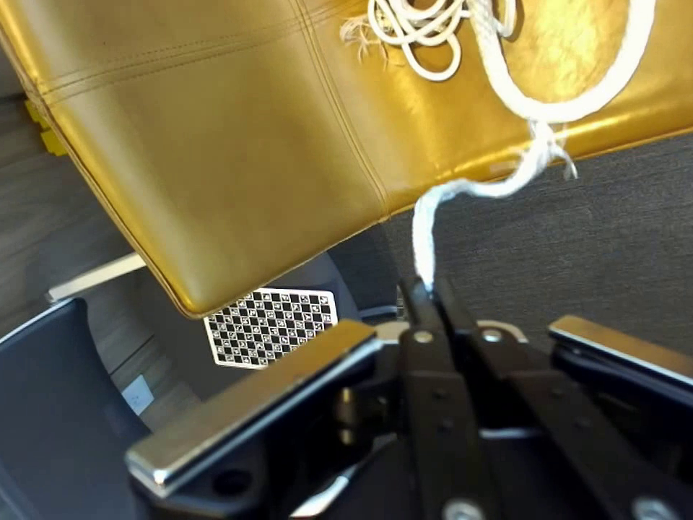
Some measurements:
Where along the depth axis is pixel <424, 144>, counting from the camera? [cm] 53 cm from the camera.
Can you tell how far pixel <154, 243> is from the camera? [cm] Looks like 36 cm.
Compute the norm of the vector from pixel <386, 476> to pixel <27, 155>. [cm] Around 142 cm, point to point.
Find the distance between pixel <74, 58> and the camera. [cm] Roughly 34 cm from the viewpoint.
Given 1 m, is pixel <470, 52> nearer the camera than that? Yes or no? Yes
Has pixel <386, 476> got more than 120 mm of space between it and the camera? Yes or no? No
